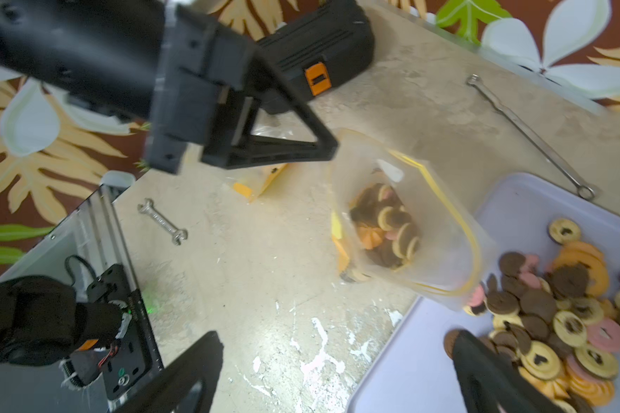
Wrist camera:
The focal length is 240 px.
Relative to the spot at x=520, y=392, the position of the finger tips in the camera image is higher.
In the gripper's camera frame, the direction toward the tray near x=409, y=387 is down.
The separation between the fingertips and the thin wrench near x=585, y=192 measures 0.375 meters.
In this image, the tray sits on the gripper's right.
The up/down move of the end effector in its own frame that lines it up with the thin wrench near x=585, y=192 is 0.025 meters down.
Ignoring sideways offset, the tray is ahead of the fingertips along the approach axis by 0.099 meters.
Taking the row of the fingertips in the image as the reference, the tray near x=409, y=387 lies below it.
